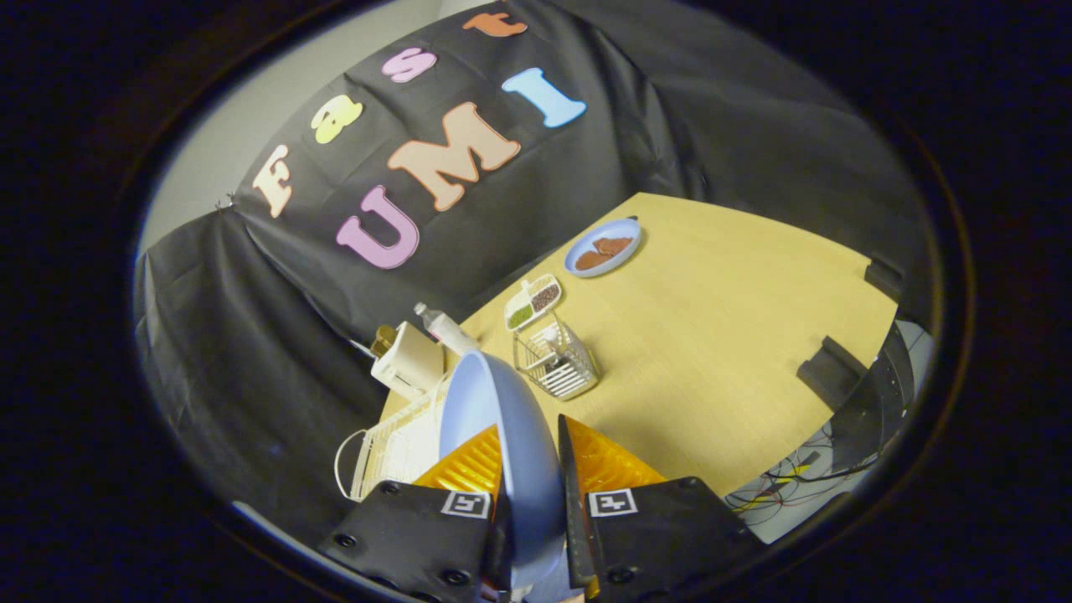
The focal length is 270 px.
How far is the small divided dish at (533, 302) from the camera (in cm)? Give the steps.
Actual size: about 17.6 cm
Edge pixels: (504, 322), (558, 280)
Apparent size = sqrt((558 - 504)^2 + (322 - 280)^2) = 68 px
Distance from the camera = focal length * actual size / apparent size = 270 * 17.6 / 68 = 69.9 cm
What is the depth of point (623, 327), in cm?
43.6
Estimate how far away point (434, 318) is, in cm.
60.9
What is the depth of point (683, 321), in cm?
37.1
